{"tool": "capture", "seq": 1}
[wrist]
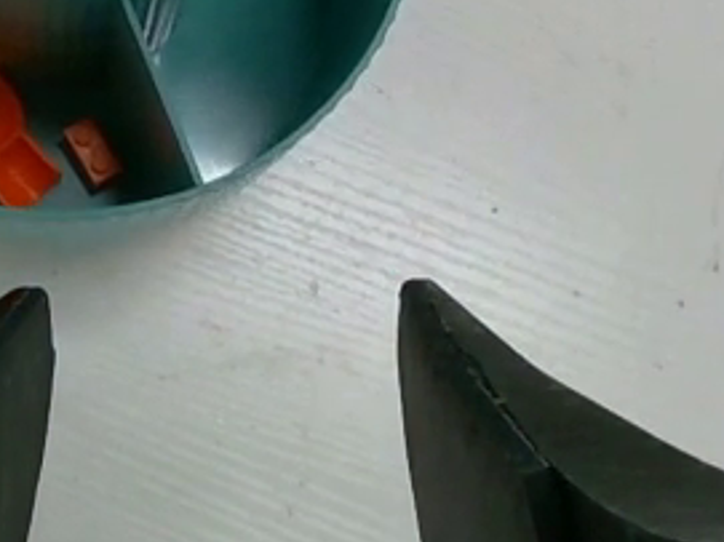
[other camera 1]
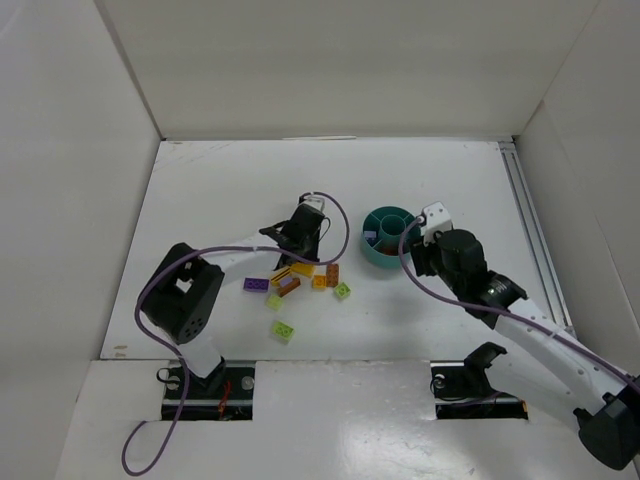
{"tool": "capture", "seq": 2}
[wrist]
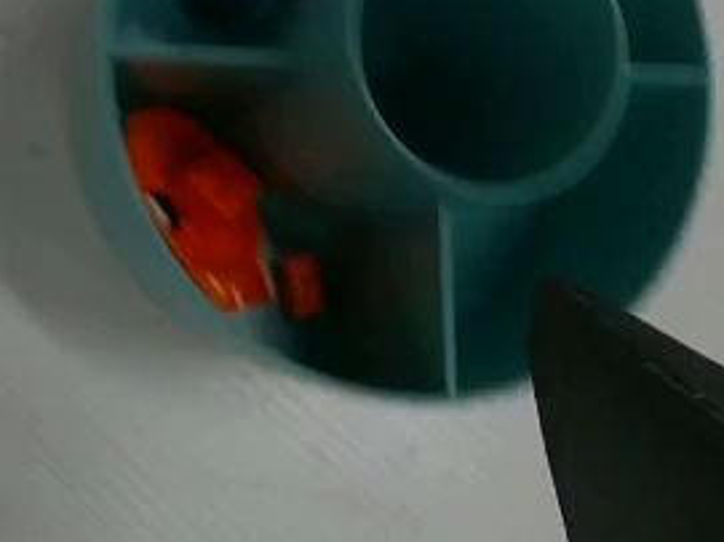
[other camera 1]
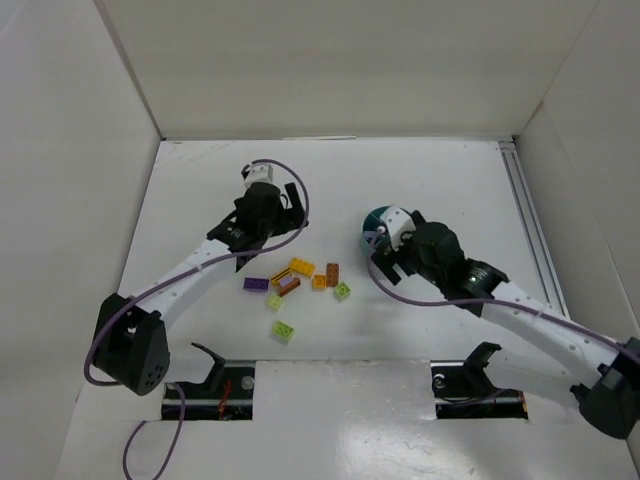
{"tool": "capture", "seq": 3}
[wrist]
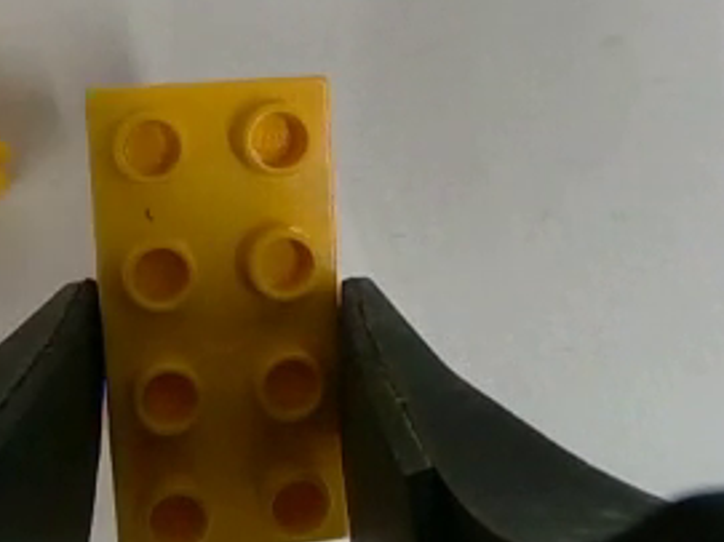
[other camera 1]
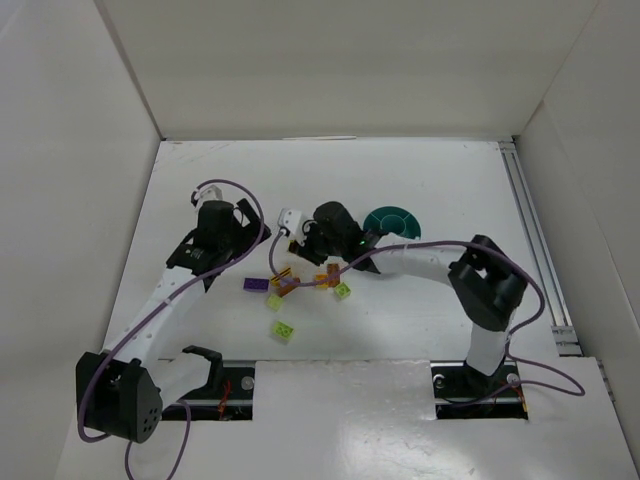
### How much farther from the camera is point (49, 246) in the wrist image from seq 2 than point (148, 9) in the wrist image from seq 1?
6.9 centimeters.

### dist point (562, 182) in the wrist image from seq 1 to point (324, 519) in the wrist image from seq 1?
Around 12.2 centimeters.

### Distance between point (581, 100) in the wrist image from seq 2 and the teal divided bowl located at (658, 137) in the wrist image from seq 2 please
Around 4.9 centimeters.

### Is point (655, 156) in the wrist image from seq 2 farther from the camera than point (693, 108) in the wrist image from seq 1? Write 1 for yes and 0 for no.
0

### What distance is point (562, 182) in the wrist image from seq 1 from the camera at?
Around 32.7 centimeters.

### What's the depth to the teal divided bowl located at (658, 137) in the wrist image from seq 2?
Around 26.9 centimeters.

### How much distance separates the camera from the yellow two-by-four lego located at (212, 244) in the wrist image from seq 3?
Around 13.2 centimeters.

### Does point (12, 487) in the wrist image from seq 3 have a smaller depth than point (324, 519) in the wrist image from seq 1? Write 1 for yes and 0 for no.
1

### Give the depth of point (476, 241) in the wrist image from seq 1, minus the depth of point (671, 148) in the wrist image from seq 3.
7.5 centimeters.

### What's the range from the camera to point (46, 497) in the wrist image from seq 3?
Around 10.3 centimeters.

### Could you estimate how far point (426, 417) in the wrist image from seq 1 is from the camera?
Around 12.4 centimeters.

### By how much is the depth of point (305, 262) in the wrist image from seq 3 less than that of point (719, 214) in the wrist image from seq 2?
24.6 centimeters.

